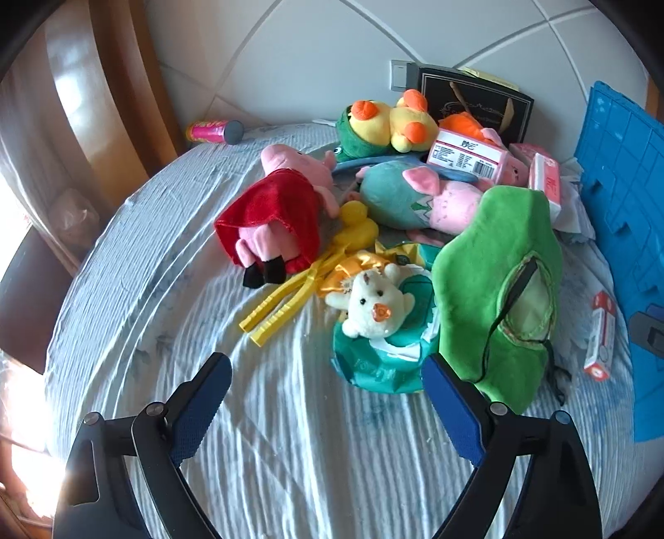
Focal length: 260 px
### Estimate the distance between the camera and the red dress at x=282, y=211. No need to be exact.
9 in

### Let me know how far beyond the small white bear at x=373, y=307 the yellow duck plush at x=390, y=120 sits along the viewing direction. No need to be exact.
6 in

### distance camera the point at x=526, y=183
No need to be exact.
12 in

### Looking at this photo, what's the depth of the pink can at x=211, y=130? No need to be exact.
21 in

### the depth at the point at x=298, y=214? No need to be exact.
10 in

